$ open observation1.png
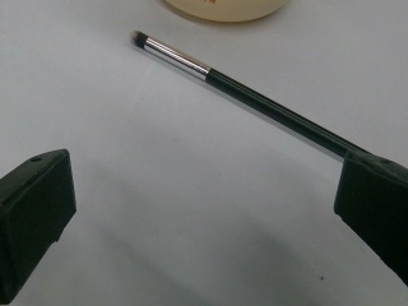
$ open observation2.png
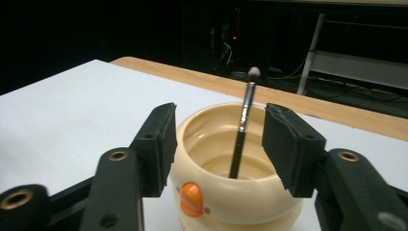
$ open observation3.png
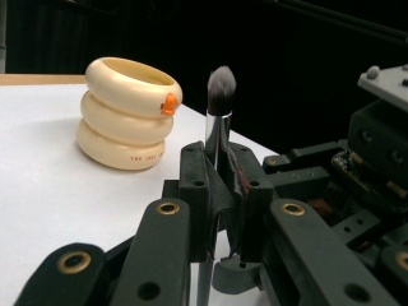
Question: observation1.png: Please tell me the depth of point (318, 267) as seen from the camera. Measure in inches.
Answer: 4.5 inches.

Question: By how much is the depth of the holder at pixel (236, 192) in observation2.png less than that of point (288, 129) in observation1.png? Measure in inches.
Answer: 1.3 inches.

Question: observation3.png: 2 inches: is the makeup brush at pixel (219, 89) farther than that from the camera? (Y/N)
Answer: Y.

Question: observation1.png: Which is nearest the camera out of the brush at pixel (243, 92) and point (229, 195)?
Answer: Point (229, 195).

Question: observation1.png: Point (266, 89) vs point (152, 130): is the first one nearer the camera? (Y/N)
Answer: N.

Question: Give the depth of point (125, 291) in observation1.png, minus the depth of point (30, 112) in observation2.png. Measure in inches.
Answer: -10.4 inches.

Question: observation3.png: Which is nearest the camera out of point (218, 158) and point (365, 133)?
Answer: Point (218, 158).

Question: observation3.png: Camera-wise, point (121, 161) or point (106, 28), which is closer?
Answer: Point (121, 161).

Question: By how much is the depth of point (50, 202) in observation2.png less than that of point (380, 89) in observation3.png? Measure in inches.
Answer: 2.9 inches.

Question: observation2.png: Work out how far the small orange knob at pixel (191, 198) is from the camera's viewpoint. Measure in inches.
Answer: 4.5 inches.

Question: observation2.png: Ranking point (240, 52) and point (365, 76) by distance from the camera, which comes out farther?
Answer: Point (240, 52).

